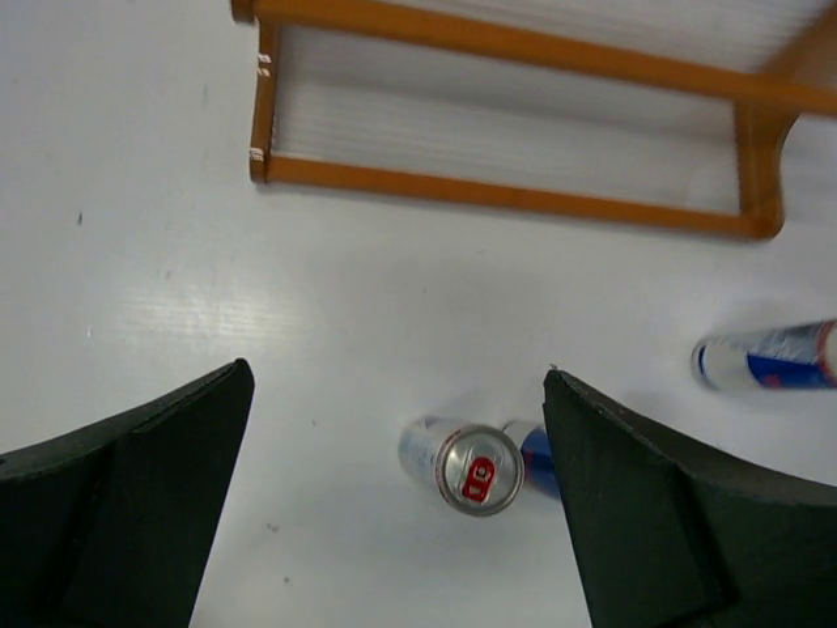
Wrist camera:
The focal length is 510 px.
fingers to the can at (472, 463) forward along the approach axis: 0.041 m.
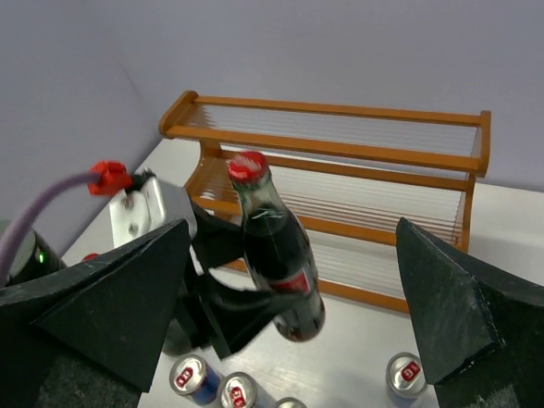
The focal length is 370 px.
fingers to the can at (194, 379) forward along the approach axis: 0.025 m.
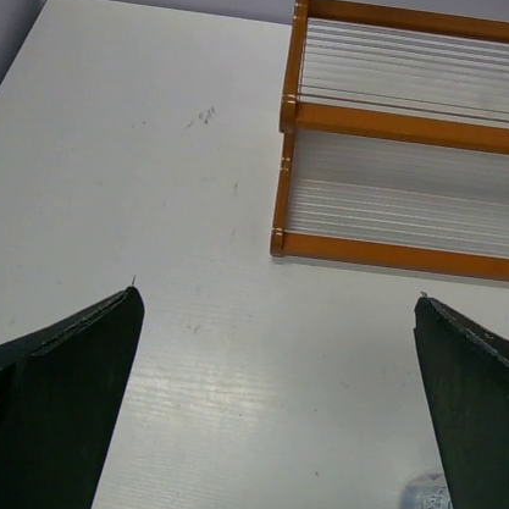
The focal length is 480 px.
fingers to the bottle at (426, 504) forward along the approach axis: 0.005 m.
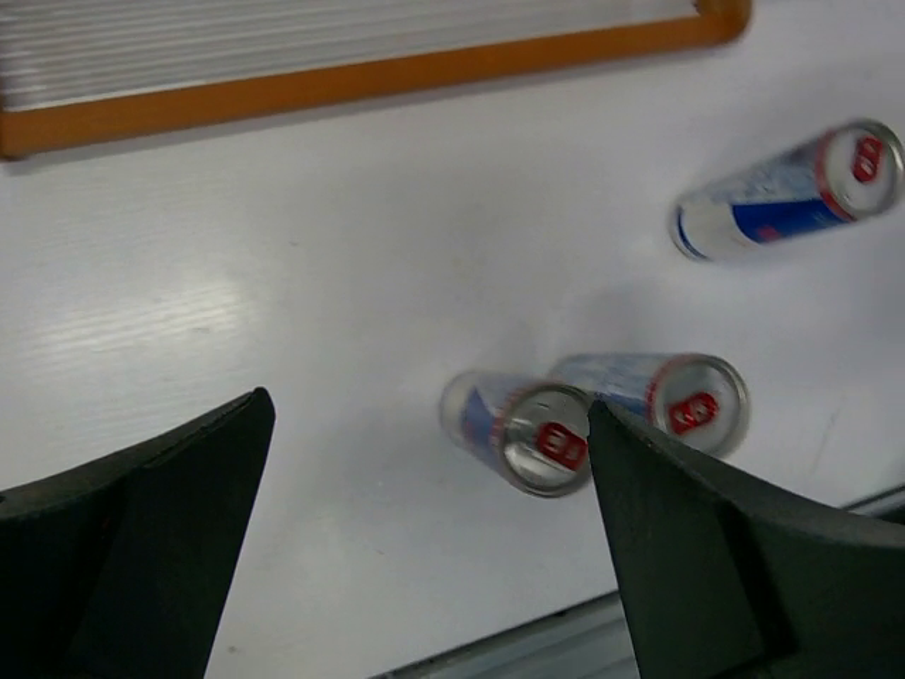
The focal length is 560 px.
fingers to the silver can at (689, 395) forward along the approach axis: 0.065 m.
